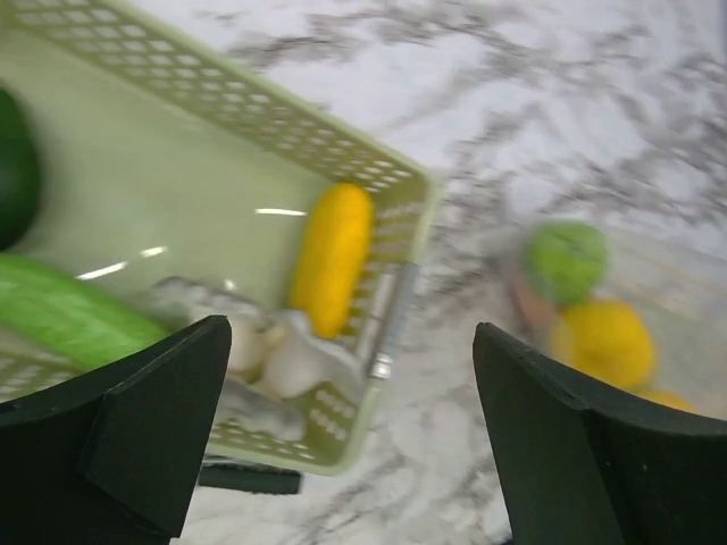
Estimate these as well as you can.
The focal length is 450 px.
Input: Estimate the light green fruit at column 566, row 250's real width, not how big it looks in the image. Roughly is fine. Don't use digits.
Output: Seven centimetres
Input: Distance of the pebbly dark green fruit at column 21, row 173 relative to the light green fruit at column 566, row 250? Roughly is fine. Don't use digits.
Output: Thirty-seven centimetres
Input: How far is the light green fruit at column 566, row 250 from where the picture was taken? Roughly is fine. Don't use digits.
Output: Thirty-five centimetres
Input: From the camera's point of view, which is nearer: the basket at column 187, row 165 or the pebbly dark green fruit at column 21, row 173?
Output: The pebbly dark green fruit
